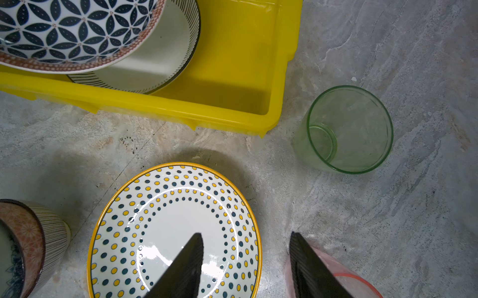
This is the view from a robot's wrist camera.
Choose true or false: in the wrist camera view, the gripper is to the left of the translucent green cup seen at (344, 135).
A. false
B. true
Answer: B.
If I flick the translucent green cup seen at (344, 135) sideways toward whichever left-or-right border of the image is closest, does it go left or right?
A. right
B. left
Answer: A.
